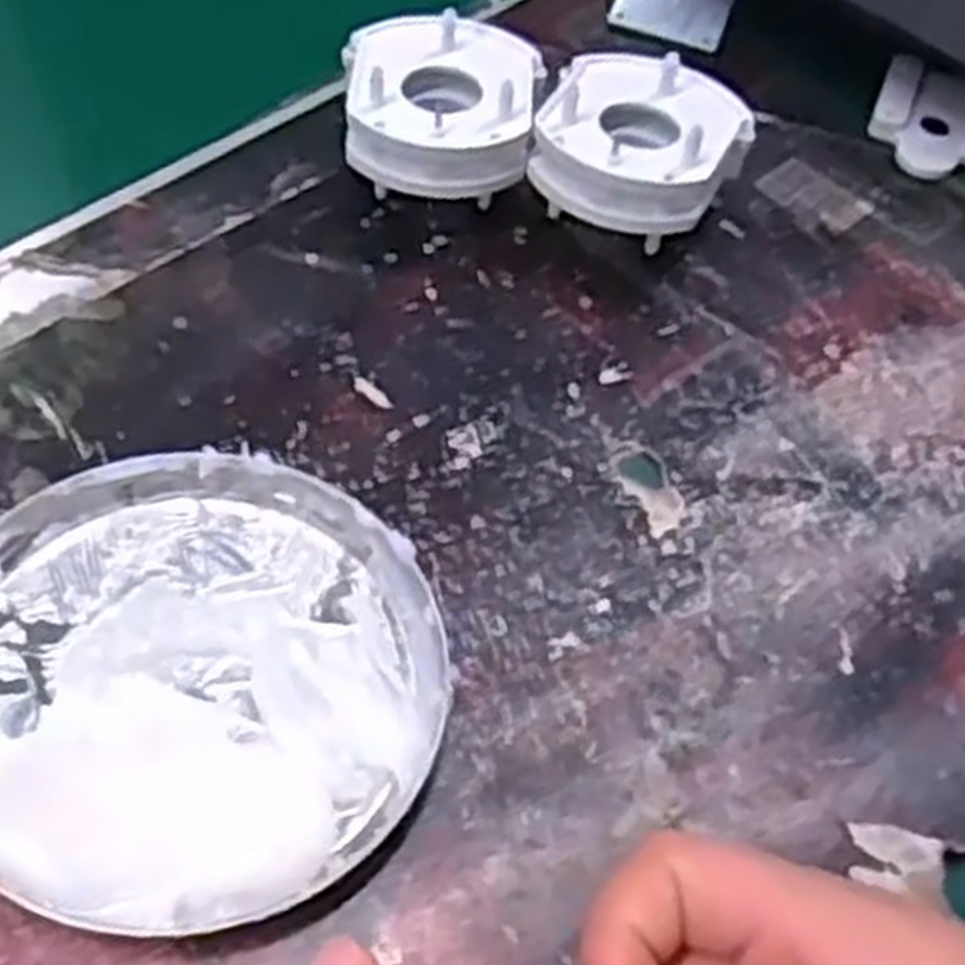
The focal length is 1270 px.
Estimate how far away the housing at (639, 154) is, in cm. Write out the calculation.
Opposite edges: (549, 93), (715, 198)
Actual span ≈ 6.3 cm
Span in pixels = √((715 − 549)² + (198 − 93)²) = 196 px
Depth = focal length × actual span / span in pixels = 1270 × 6.3 / 196 = 40.8 cm
